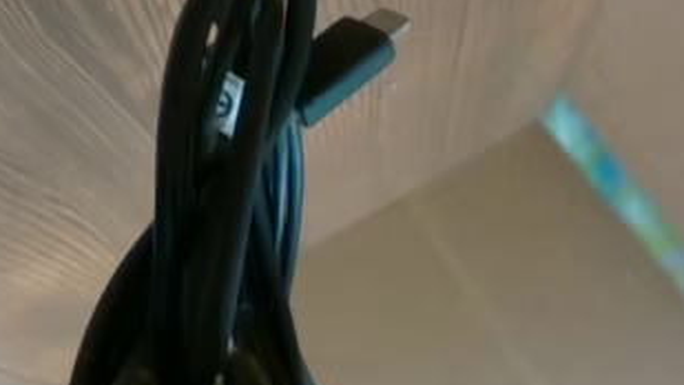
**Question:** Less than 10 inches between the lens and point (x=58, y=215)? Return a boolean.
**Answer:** false

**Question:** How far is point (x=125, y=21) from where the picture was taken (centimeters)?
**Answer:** The camera is 40.0 centimeters from point (x=125, y=21).

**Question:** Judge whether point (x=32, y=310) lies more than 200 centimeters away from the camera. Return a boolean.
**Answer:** false

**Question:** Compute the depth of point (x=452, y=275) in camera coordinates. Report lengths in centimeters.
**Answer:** 98.4 centimeters or so.

